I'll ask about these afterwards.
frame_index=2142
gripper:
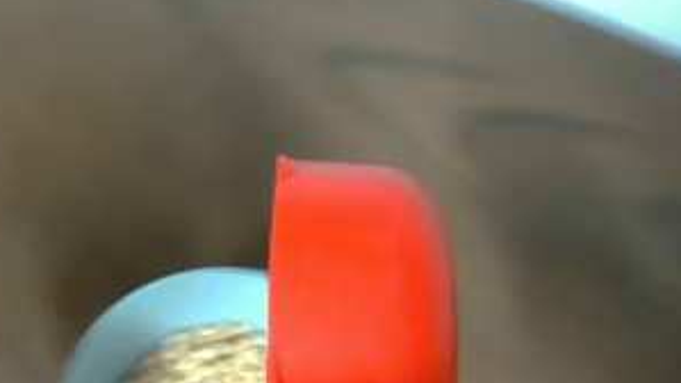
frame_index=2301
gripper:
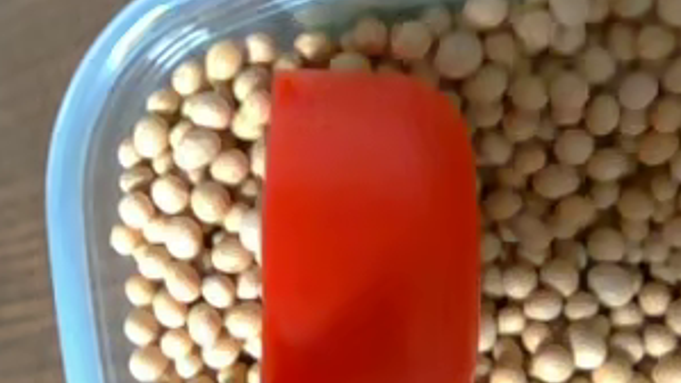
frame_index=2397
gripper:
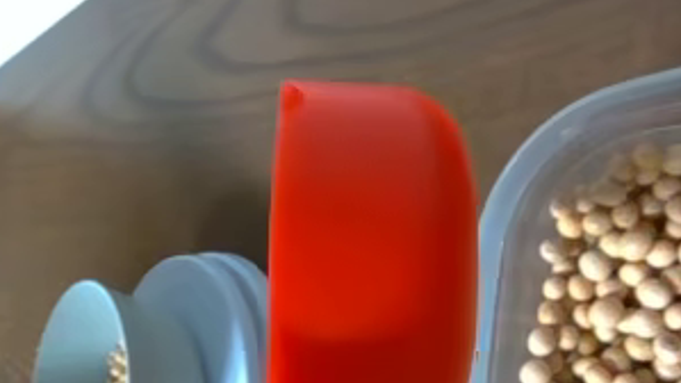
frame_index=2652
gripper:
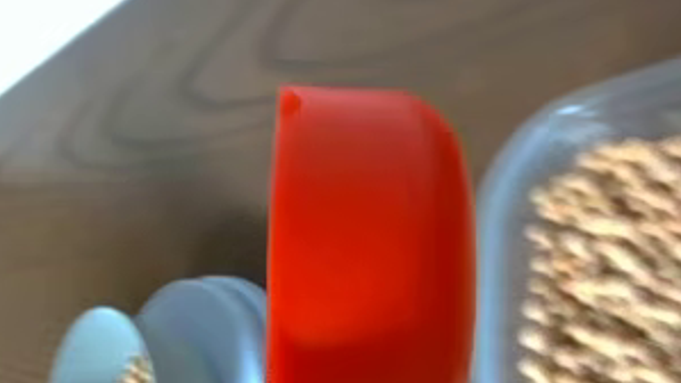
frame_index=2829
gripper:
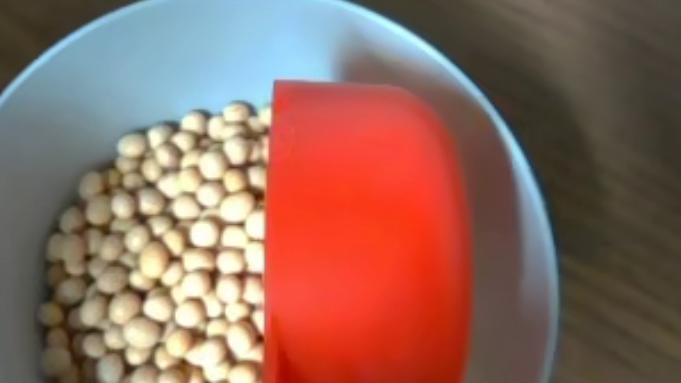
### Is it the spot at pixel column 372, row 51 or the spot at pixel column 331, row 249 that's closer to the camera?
the spot at pixel column 331, row 249

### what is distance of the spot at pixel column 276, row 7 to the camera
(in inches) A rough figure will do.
6 inches

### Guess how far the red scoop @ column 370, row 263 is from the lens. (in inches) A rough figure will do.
4 inches

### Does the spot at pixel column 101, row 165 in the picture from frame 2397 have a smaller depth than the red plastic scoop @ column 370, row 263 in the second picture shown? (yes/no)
no

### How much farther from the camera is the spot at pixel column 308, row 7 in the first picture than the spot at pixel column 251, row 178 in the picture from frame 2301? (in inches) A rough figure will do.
13 inches

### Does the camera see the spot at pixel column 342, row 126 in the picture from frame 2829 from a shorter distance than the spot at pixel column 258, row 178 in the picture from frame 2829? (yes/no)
yes

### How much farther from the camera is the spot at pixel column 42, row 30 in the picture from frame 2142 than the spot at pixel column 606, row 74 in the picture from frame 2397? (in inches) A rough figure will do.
8 inches

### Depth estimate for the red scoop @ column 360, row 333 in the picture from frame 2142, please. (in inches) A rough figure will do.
4 inches

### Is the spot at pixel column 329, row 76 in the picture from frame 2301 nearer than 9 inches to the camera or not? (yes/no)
yes

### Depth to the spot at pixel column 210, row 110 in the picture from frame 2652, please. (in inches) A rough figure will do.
19 inches

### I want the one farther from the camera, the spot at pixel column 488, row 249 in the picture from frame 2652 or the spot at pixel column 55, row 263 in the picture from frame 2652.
the spot at pixel column 55, row 263 in the picture from frame 2652

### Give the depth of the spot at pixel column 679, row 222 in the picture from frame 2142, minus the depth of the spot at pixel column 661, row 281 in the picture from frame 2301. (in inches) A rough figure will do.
11 inches

